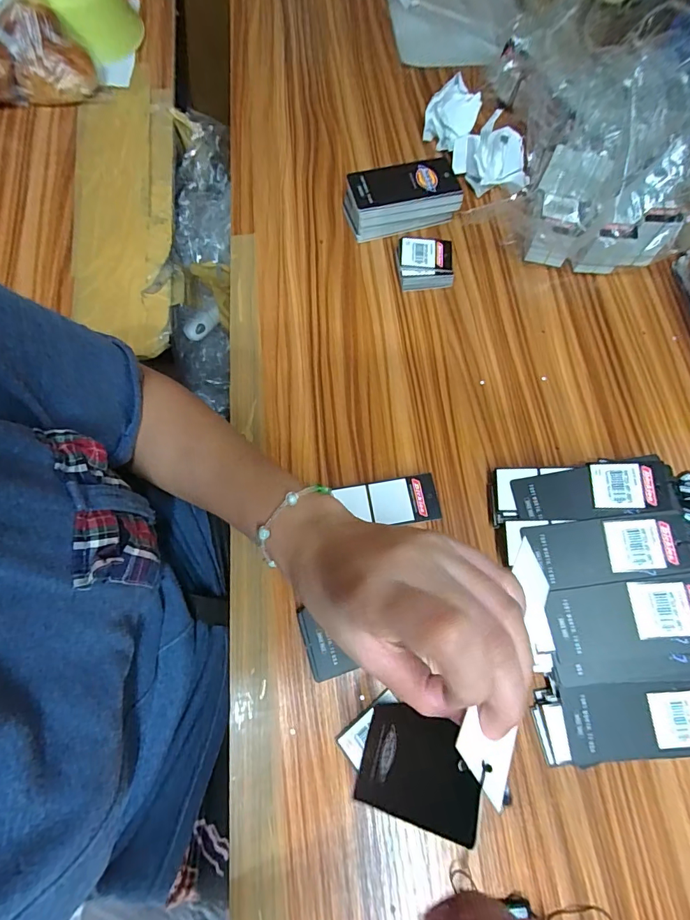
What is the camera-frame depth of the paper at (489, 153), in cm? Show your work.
Edges: (497, 109), (497, 187)
Actual size across the line of sight ≈ 8.3 cm
Size in pixels = 187 − 109 = 78 px
Focal length ≈ 410 px
Depth = focal length × actual size ÷ size in pixels = 410 × 8.3 ÷ 78 = 43.6 cm
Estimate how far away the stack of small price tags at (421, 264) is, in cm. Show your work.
Edges: (395, 264), (452, 264)
Actual size across the line of sight ≈ 5.7 cm
Size in pixels = 452 − 395 = 57 px
Depth = focal length × actual size ÷ size in pixels = 410 × 5.7 ÷ 57 = 41.0 cm
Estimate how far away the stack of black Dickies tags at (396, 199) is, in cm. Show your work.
Edges: (344, 211), (460, 184)
Actual size across the line of sight ≈ 12.3 cm
Size in pixels = √((460 − 344)² + (211 − 184)²) = 119 px
Depth = focal length × actual size ÷ size in pixels = 410 × 12.3 ÷ 119 = 42.4 cm
